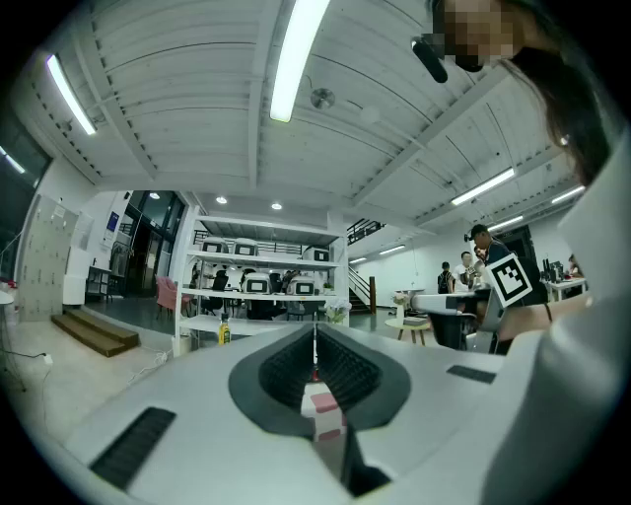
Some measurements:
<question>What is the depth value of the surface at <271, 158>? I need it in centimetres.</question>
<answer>Estimated at 195 cm.</answer>
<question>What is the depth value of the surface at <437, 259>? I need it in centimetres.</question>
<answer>Estimated at 378 cm.</answer>
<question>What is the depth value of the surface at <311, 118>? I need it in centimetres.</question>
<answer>Estimated at 138 cm.</answer>
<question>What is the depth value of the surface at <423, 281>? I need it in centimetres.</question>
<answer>Estimated at 411 cm.</answer>
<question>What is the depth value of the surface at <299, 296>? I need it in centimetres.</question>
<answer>Estimated at 165 cm.</answer>
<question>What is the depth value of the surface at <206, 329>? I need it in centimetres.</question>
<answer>Estimated at 125 cm.</answer>
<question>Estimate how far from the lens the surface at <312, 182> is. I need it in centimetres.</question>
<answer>It's about 252 cm away.</answer>
